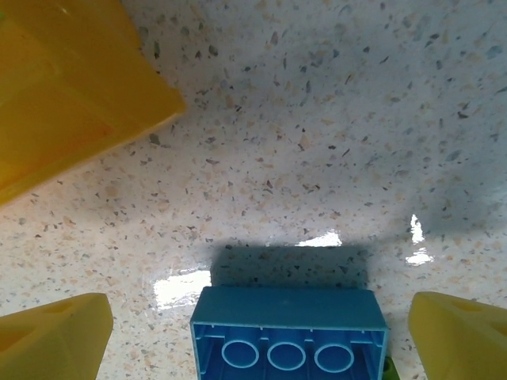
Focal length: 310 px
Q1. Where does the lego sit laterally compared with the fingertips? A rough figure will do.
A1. 10 mm to the right

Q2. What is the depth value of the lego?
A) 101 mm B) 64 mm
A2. A)

